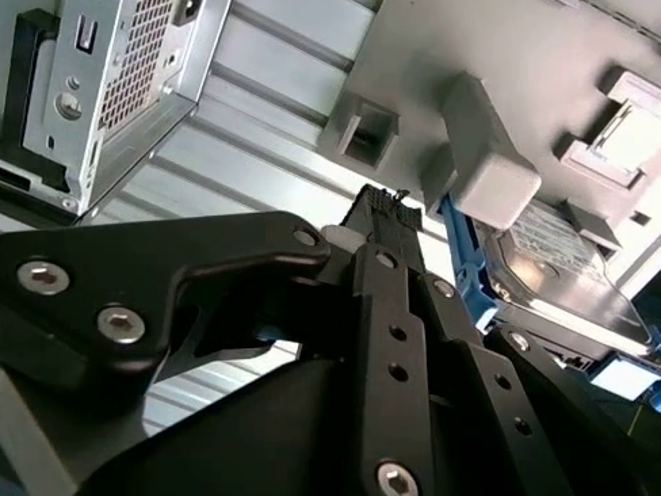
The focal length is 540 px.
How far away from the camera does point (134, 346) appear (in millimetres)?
70

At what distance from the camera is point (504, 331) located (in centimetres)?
11.8

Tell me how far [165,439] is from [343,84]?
12.16 inches

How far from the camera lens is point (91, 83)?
0.598ft

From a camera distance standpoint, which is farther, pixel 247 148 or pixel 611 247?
pixel 247 148

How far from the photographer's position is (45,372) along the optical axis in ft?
0.226

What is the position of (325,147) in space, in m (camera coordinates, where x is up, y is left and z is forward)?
(0.068, 0.003, 0.365)

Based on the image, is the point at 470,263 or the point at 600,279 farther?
the point at 600,279

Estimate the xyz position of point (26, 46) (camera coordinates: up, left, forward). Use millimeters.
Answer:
(66, 100, 181)

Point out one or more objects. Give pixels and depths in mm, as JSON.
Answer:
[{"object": "grey block", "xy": [556, 258], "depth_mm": 286}]

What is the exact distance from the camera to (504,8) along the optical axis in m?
0.309

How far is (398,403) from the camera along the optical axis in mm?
77

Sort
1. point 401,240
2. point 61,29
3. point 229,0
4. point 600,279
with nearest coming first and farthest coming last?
point 401,240 → point 61,29 → point 600,279 → point 229,0

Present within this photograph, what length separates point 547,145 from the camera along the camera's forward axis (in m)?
0.345

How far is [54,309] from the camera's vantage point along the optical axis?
70 millimetres

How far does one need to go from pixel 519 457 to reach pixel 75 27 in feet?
0.581

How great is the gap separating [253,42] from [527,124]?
18.0 cm

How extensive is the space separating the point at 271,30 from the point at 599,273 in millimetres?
242
